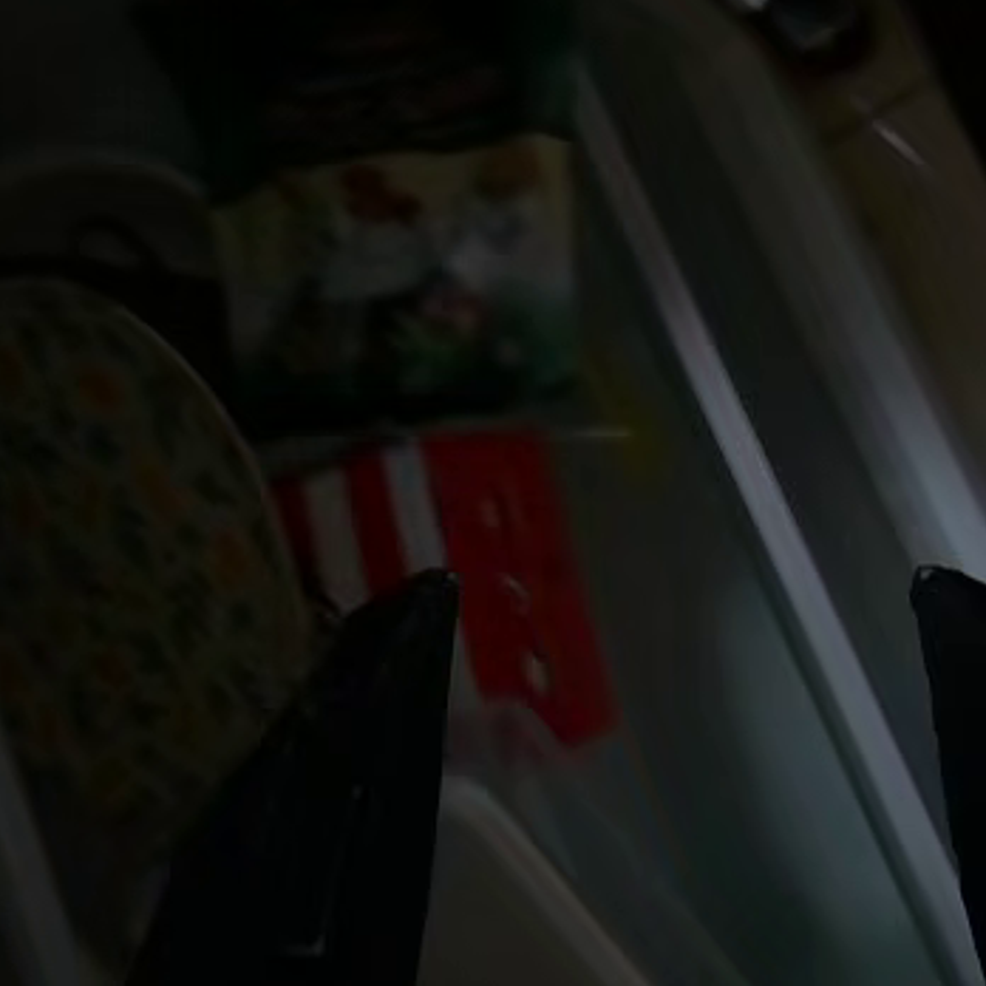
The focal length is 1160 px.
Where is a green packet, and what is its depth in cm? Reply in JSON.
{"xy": [381, 92], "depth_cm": 36.1}
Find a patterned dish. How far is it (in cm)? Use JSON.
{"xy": [97, 494], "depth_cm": 31.9}
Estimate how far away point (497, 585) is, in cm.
34.7
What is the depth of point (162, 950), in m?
0.072
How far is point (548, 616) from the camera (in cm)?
35.7
